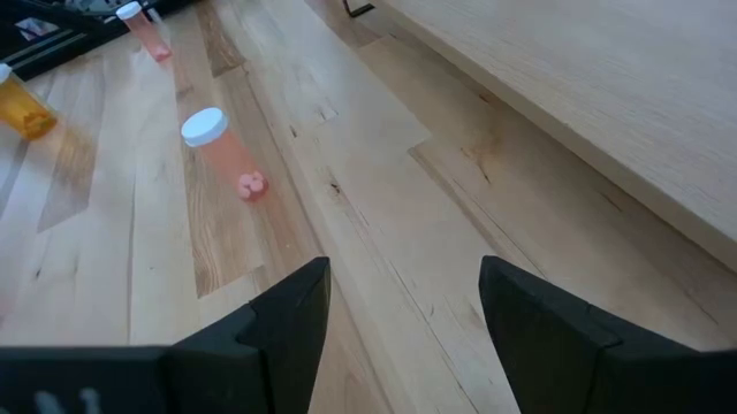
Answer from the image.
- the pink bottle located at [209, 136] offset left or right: left by 10.6 cm
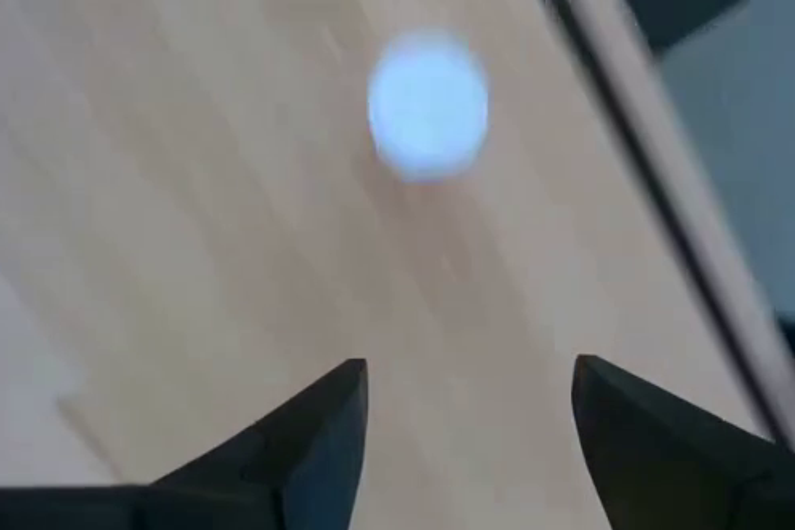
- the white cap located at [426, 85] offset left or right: left by 1.0 cm
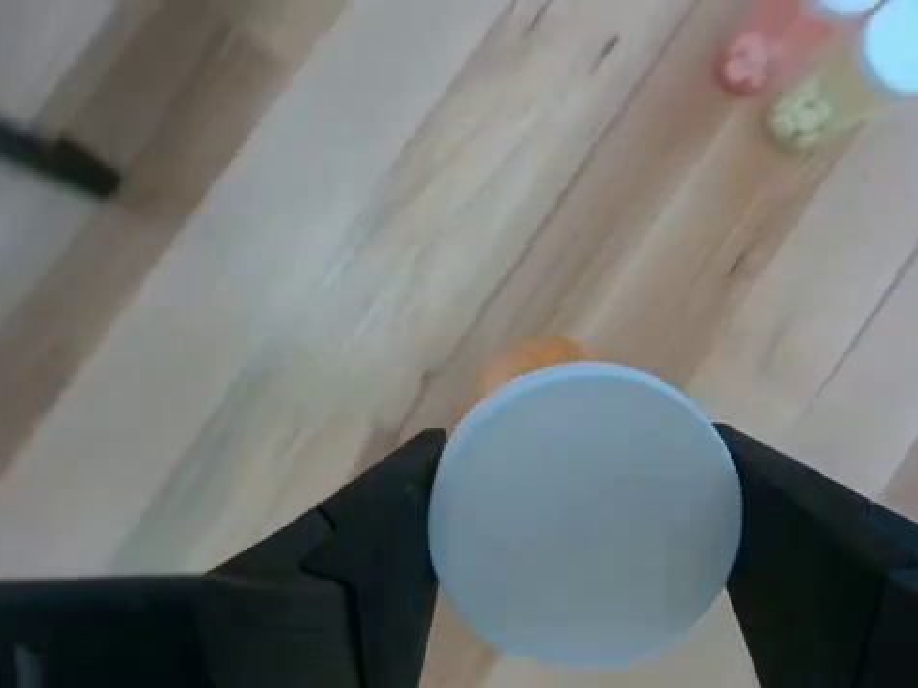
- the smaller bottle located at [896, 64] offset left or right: right by 9.4 cm
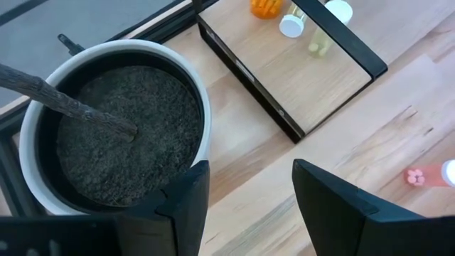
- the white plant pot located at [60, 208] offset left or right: left by 11.8 cm
